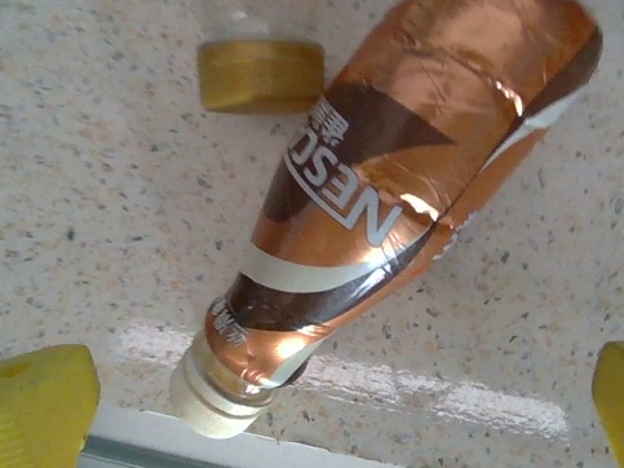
The copper-brown bottle at column 399, row 166 left of the gripper? Answer in JSON. -> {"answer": false}
Teleop check — nudging the hand 20 mm forward, would it still be short of the copper-brown bottle at column 399, row 166? Answer in JSON. -> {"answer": true}
From the fingertips, how would one move along the gripper's axes to arrive at the small plastic bottle at column 361, row 219 (millimetres)? Answer in JSON. Count right and up and forward as positive. -> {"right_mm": 4, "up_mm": 10, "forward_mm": 39}
